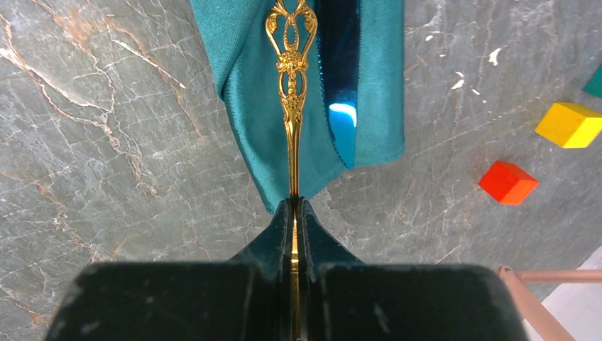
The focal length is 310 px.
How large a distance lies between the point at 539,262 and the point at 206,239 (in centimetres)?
45.7

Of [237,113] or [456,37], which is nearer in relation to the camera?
[237,113]

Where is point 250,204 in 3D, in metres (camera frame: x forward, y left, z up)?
(0.202, 0.032, -0.021)

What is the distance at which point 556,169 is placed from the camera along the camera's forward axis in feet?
0.927

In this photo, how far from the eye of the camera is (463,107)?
0.663 feet

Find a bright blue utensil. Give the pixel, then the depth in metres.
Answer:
[341,64], 0.146 metres

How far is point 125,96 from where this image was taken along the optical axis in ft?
0.458

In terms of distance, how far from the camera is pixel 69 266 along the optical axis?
7.57 inches

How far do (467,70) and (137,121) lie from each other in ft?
0.615

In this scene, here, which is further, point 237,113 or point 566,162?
point 566,162

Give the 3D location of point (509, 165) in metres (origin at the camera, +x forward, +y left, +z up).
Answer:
(0.249, -0.172, 0.005)

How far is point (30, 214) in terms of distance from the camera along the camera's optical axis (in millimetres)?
163

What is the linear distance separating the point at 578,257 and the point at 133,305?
2.024 feet

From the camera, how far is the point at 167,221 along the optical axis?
192 mm

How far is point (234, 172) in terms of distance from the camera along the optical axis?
18.3cm

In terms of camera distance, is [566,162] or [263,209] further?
[566,162]

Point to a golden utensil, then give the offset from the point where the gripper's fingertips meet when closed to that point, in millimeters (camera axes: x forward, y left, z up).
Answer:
[292,71], offset (-29, 1, 56)

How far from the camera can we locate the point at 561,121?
0.219 meters

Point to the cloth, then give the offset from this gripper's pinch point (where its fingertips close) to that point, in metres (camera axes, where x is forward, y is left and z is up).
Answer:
(248,85), offset (-0.013, 0.021, 0.055)

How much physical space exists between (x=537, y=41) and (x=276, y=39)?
17.0cm
